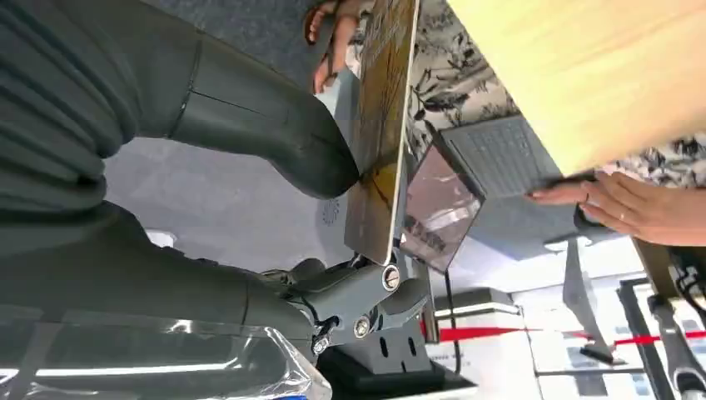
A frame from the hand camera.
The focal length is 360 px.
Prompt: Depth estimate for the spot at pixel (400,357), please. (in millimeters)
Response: about 894 millimeters

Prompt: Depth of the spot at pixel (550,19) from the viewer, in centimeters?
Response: about 26.3 centimeters

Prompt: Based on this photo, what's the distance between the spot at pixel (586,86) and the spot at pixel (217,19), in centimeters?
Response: about 102.0 centimeters

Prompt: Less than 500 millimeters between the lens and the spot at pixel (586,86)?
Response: yes

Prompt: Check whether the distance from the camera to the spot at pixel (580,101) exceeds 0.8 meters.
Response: no

